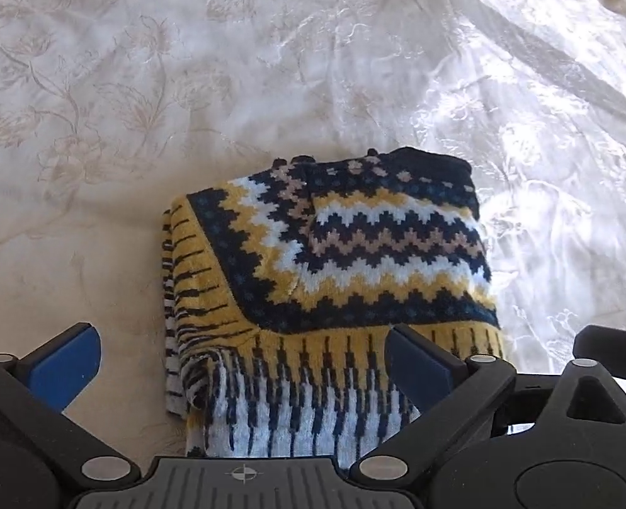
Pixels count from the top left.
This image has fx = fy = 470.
sensor-to-point at column 119, row 305 distance ... 26.1 cm.
the point at column 331, row 441 camera depth ... 21.6 cm.
distance camera to the point at column 423, row 311 ... 26.8 cm.
the point at column 552, row 266 depth ... 36.5 cm.
